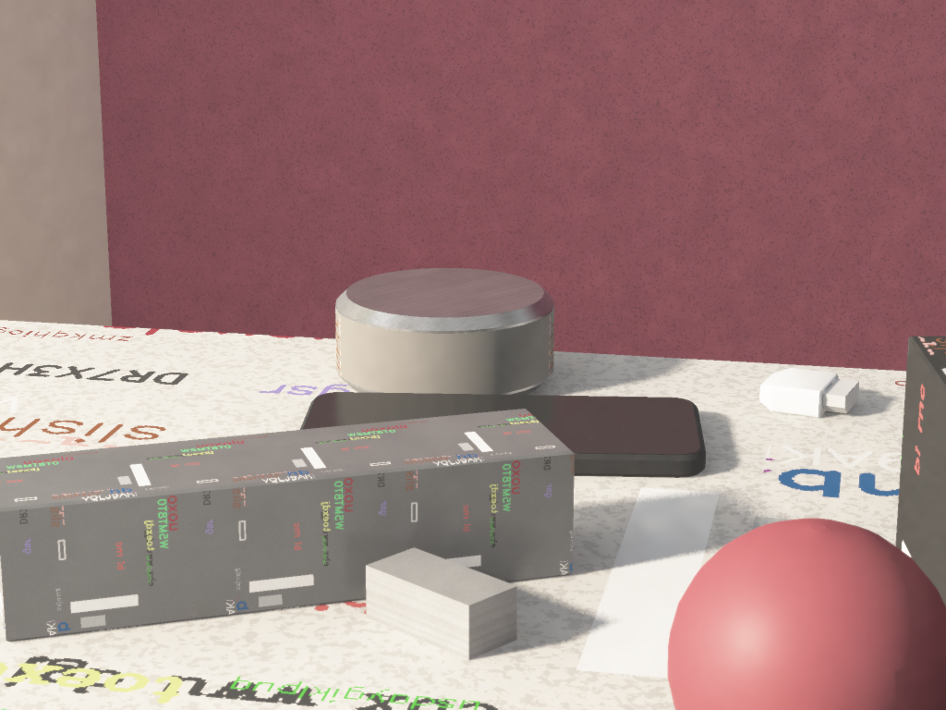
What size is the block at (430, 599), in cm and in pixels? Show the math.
Real span ≈ 4.6 cm
Edge pixels: (366, 575), (515, 631)
Span in pixels = √((515 − 366)² + (631 − 575)²) = 159 px
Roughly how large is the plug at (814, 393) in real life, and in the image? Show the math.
Real span ≈ 3.6 cm
Edge pixels: (760, 387), (856, 398)
Span in pixels = √((856 − 760)² + (398 − 387)²) = 97 px
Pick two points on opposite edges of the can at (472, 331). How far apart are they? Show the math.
Real span ≈ 8.3 cm
Edge pixels: (336, 331), (553, 331)
Span in pixels = 553 − 336 = 217 px
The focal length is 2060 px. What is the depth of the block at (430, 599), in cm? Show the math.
Depth = focal length × real span ÷ span in pixels = 2060 × 4.6 ÷ 159 = 59.6 cm
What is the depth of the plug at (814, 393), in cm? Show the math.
Depth = focal length × real span ÷ span in pixels = 2060 × 3.6 ÷ 97 = 76.5 cm
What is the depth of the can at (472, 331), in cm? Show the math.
Depth = focal length × real span ÷ span in pixels = 2060 × 8.3 ÷ 217 = 78.8 cm
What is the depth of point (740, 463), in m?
0.712
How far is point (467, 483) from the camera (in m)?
0.596
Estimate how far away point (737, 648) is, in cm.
45.2
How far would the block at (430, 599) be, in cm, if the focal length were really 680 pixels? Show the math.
Depth = focal length × real span ÷ span in pixels = 680 × 4.6 ÷ 159 = 19.7 cm
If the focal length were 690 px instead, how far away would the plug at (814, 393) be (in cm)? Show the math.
Depth = focal length × real span ÷ span in pixels = 690 × 3.6 ÷ 97 = 25.6 cm
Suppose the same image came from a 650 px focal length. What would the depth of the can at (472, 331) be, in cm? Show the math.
Depth = focal length × real span ÷ span in pixels = 650 × 8.3 ÷ 217 = 24.9 cm
